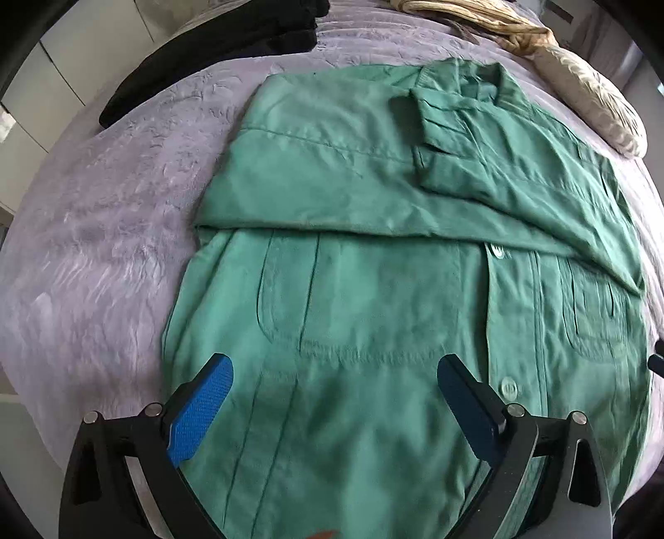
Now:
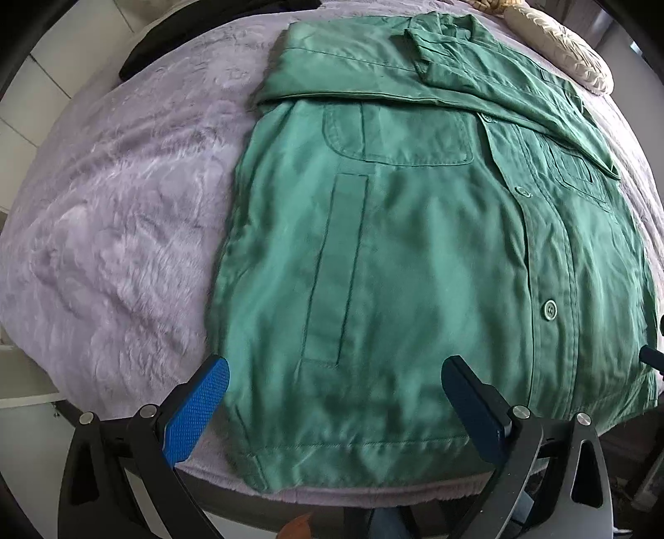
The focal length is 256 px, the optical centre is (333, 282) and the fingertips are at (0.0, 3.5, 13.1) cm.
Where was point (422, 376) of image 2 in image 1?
out of view
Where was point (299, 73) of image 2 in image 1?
[244, 181]
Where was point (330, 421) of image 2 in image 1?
out of view
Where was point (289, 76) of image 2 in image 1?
[230, 189]
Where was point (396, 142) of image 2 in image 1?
[351, 316]
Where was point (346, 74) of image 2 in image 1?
[310, 179]
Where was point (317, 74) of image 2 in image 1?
[270, 180]
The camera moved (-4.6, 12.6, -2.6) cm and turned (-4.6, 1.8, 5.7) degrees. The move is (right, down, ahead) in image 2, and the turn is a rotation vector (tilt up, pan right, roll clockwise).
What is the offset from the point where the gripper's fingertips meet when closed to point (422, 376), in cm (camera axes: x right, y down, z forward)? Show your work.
Same point in image 1: out of view, so can't triangulate
Depth by eye ≈ 14.4 cm
Right of the camera ≈ 5.5 cm
Down from the camera ≈ 5.8 cm
From the fingertips = (right, down, depth) - fingertips = (5.5, 5.8, 14.4) - (0.0, 3.5, 13.1) = (5.5, 2.3, 1.3) cm
Between the fingers? no
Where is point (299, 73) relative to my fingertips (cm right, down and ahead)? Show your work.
Same point in image 1: (244, 181)
Lens distortion: too large to triangulate
Depth by eye ≈ 18.9 cm
Right of the camera ≈ -3.4 cm
Down from the camera ≈ -20.7 cm
From the fingertips = (right, down, depth) - fingertips = (-3.4, -20.7, 18.9) - (0.0, 3.5, 13.1) = (-3.4, -24.2, 5.8) cm
Between the fingers? no
